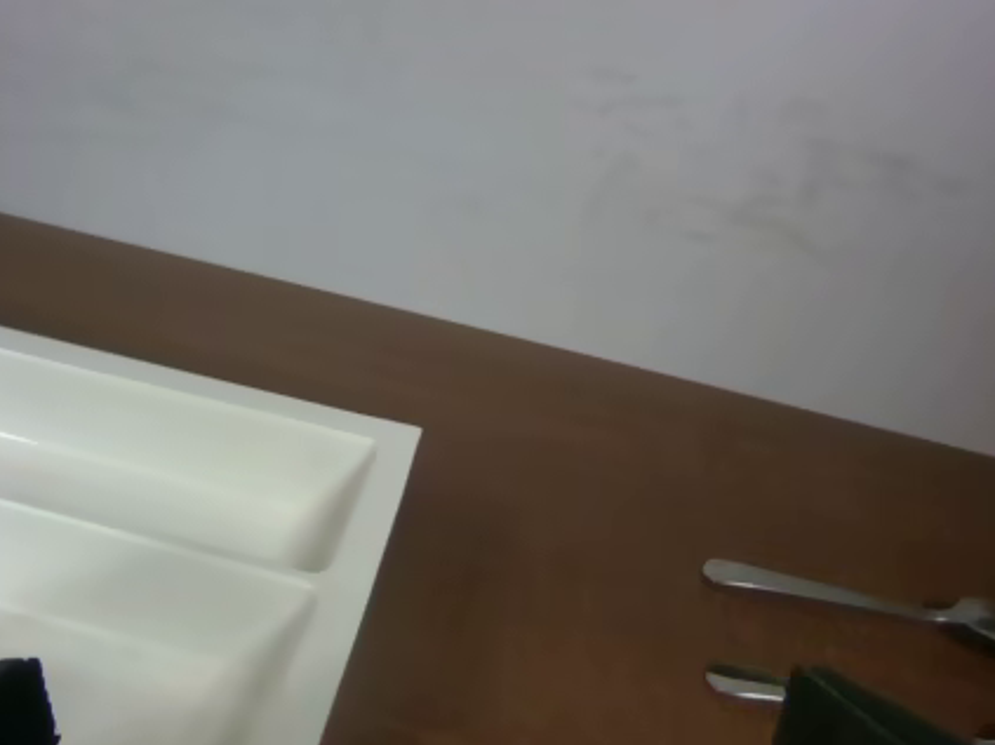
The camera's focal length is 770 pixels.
For a narrow frame that holds only half the photo, right or left, which half should go in so the utensil handle @ (730,574) is included?
=> Right
If the polished metal spoon @ (970,619) slid steadily rightward across the picture while the utensil handle @ (730,574) stayed put, would their side-to-side gap shrink at first?
=> No
Ignoring the half of the frame that the polished metal spoon @ (970,619) is in, which half remains to look at, right or left?
=> Left
